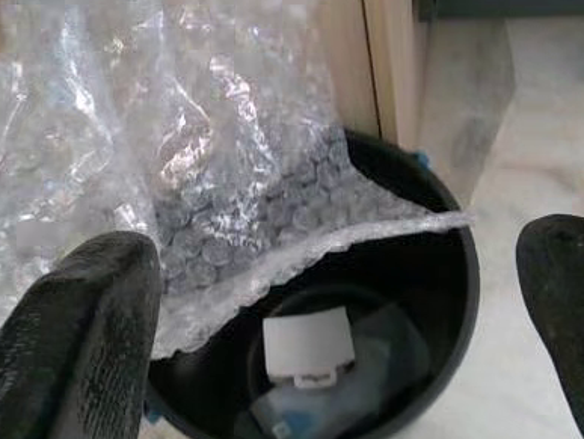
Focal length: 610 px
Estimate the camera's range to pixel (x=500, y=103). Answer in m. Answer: About 0.831 metres.
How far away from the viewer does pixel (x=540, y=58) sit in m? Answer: About 0.850 metres.
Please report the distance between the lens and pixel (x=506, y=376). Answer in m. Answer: About 0.666 metres.
